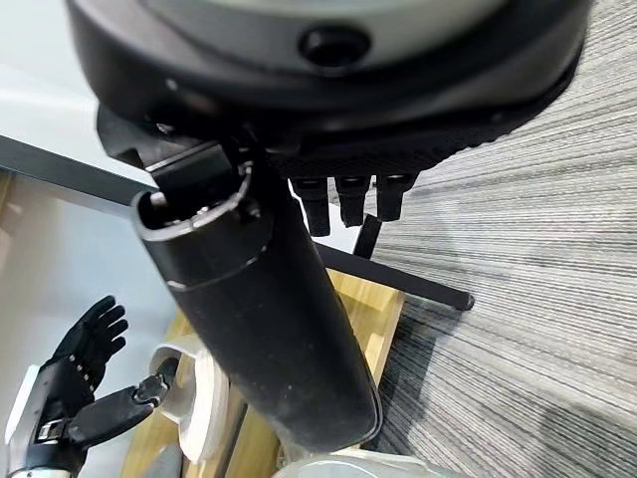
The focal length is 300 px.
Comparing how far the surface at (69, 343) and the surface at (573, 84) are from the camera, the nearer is the surface at (69, 343).
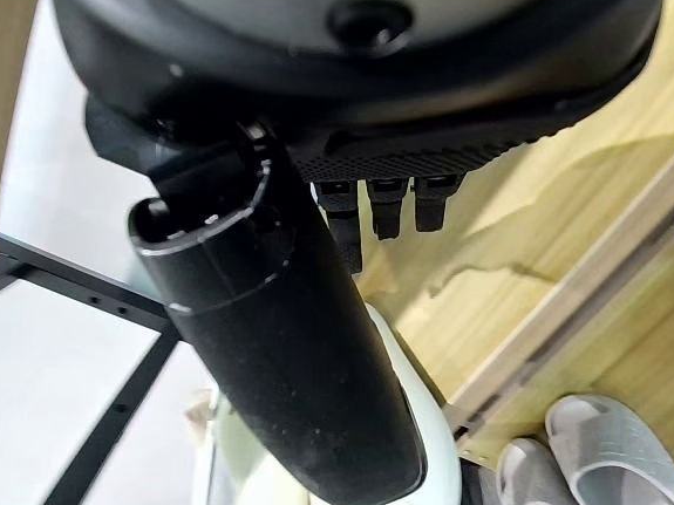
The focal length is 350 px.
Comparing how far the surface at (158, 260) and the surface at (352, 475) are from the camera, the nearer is the surface at (158, 260).
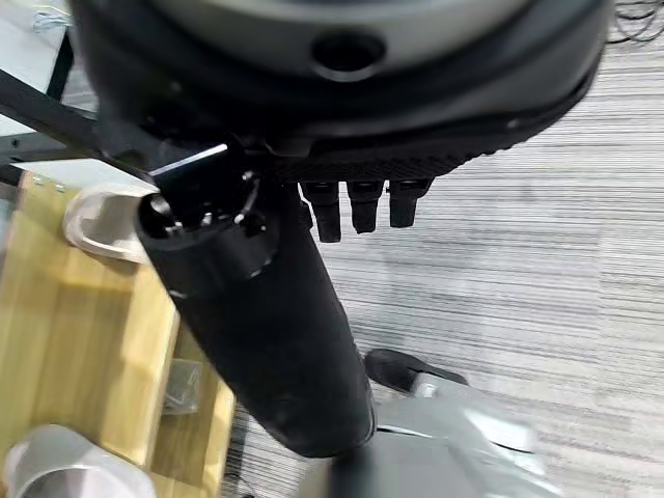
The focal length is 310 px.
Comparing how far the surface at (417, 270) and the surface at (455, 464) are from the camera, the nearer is the surface at (455, 464).
